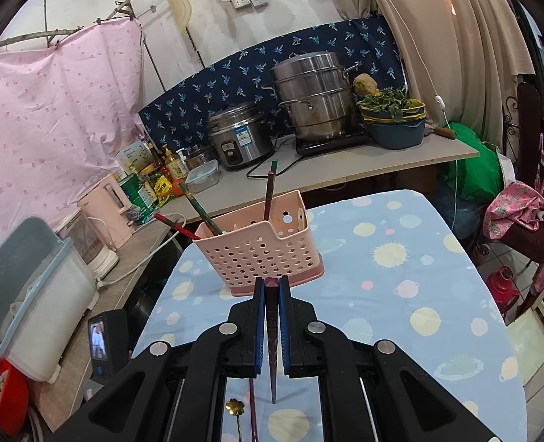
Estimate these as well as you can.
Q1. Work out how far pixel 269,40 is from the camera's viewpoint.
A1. roughly 82.6 cm

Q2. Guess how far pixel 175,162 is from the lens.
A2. roughly 105.4 cm

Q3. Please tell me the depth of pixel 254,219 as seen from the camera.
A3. roughly 39.5 cm

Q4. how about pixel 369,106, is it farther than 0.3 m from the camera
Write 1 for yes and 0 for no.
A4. 1

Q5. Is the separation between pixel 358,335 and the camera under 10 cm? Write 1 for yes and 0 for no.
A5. 0

